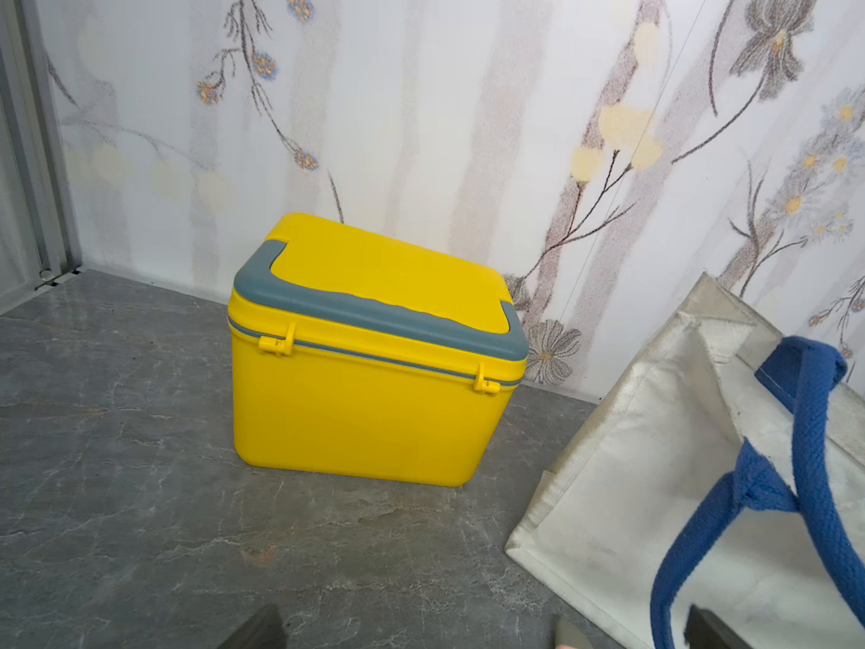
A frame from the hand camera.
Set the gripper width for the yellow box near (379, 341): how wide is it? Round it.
Roughly 20 cm
